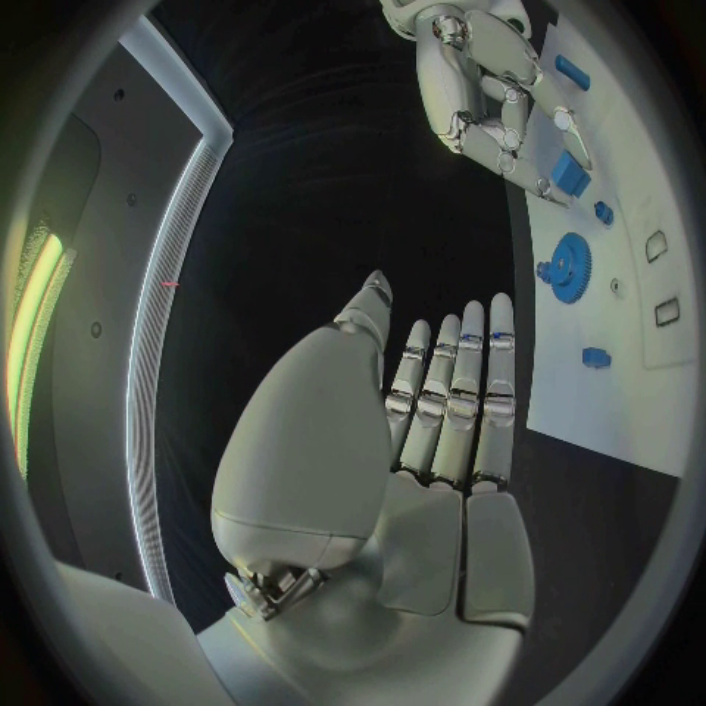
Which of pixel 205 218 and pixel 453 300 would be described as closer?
pixel 453 300

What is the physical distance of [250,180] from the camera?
0.929 m

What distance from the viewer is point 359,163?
0.760m

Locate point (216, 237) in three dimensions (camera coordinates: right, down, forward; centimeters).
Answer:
(-80.6, -53.8, 92.9)

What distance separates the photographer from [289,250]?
783mm

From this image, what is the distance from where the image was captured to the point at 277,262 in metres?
0.790

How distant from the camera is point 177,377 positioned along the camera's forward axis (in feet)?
2.923

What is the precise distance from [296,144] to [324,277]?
0.770 meters

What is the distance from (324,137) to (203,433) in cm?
137.4

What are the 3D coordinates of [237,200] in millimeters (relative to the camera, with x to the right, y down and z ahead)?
(-694, -716, 930)

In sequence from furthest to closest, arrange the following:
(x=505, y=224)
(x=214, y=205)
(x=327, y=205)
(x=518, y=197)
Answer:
(x=214, y=205), (x=327, y=205), (x=505, y=224), (x=518, y=197)

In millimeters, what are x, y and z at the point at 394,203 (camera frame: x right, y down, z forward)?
(150, -467, 696)

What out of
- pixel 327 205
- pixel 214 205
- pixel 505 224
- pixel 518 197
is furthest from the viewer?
pixel 214 205

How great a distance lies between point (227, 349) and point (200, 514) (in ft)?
2.481

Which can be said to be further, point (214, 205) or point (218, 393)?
point (214, 205)

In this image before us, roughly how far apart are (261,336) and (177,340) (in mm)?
704

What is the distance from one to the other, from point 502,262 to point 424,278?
0.298m

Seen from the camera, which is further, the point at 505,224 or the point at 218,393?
the point at 218,393

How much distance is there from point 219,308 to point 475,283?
1.101 metres

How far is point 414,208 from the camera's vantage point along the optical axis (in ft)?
2.216

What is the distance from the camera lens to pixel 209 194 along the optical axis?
1033 millimetres

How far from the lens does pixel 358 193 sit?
0.740 metres

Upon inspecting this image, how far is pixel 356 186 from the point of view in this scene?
0.747m
